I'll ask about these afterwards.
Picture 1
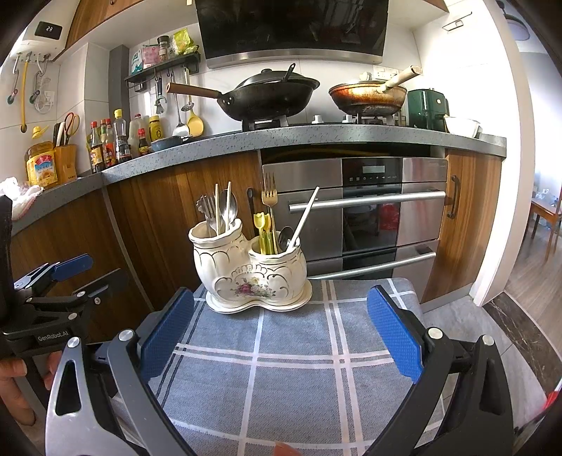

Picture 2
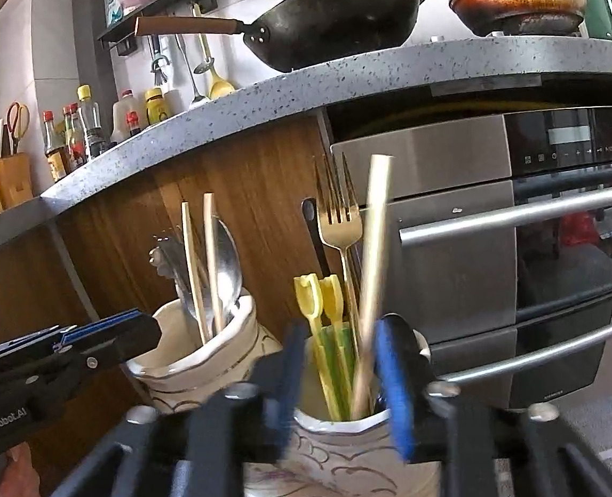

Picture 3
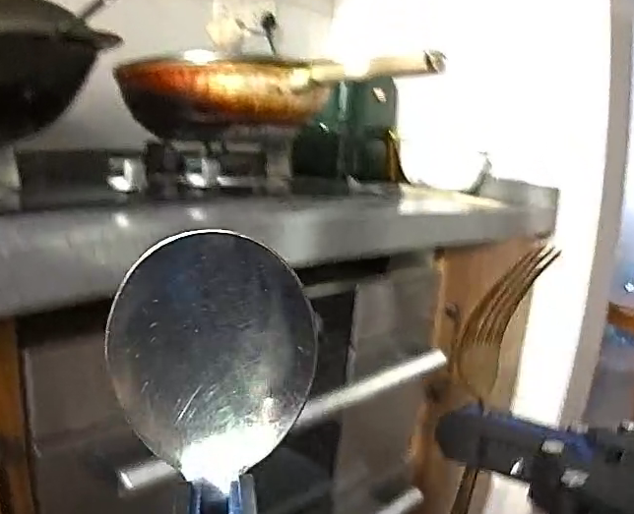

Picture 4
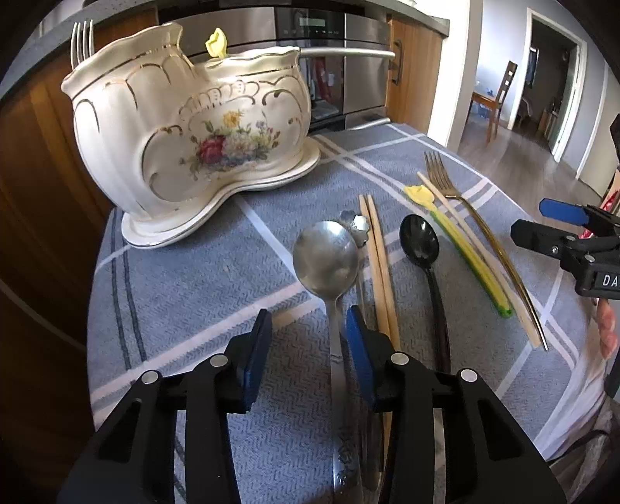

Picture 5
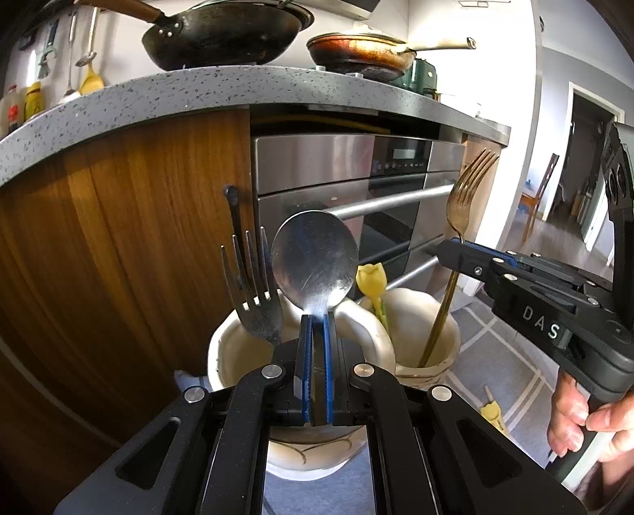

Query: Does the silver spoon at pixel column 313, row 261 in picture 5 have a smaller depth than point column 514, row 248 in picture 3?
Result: yes
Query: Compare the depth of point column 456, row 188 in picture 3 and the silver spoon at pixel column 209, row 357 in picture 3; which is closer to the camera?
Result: the silver spoon at pixel column 209, row 357 in picture 3
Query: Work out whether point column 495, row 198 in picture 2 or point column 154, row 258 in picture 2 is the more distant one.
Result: point column 495, row 198 in picture 2
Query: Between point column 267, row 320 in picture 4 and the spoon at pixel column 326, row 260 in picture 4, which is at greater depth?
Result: the spoon at pixel column 326, row 260 in picture 4
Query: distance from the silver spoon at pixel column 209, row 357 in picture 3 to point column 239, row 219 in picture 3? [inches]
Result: 15.2 inches
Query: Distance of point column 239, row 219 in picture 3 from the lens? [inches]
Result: 19.5 inches
